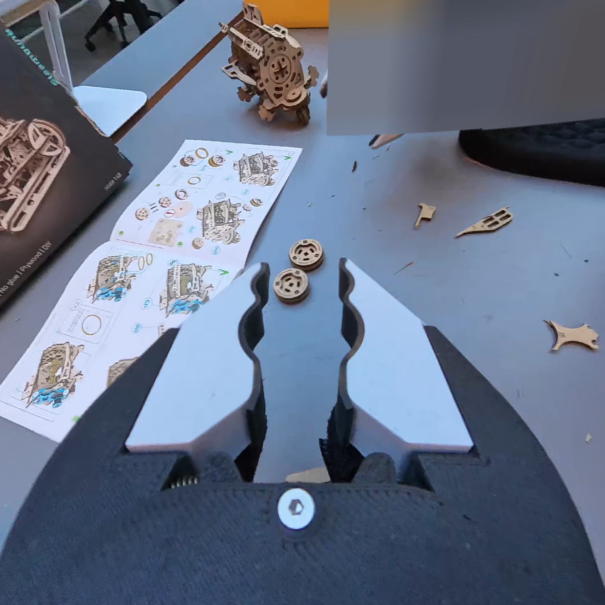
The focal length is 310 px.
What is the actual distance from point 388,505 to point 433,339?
50mm

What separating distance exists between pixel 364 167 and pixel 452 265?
12.8cm

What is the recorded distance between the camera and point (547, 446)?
165 mm

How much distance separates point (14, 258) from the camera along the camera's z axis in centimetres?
26.0

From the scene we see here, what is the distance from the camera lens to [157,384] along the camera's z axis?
77 mm

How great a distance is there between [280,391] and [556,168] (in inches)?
10.66

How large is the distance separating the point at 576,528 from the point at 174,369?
0.086 meters

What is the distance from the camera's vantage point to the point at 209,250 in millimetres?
262

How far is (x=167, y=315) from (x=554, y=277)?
0.274 metres

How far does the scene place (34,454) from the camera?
20.6 centimetres

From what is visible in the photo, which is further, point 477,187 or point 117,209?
point 117,209

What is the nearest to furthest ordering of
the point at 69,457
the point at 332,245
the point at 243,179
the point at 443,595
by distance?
the point at 443,595, the point at 69,457, the point at 332,245, the point at 243,179

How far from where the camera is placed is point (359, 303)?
104 millimetres

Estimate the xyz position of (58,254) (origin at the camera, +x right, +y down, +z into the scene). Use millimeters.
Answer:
(-228, -46, 292)

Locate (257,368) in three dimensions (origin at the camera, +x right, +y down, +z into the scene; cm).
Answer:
(-1.2, 1.7, 8.1)

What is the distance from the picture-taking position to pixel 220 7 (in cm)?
53.6

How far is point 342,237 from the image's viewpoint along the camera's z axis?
25.2cm

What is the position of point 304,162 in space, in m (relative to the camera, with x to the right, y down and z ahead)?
(0.002, -0.139, 0.303)

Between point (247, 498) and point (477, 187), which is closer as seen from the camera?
point (247, 498)

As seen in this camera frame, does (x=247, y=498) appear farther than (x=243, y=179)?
No

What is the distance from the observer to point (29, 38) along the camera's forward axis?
2.969 metres

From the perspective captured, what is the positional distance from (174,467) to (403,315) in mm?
73

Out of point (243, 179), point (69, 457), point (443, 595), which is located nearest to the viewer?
point (443, 595)
